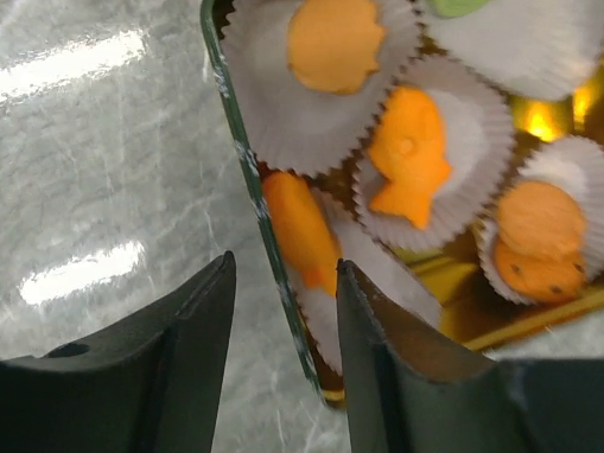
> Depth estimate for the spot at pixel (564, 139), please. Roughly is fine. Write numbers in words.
Twenty-one centimetres.
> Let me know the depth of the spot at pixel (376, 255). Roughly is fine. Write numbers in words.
Twenty-one centimetres.
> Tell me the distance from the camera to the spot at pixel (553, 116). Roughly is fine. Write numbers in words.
Twenty-two centimetres.
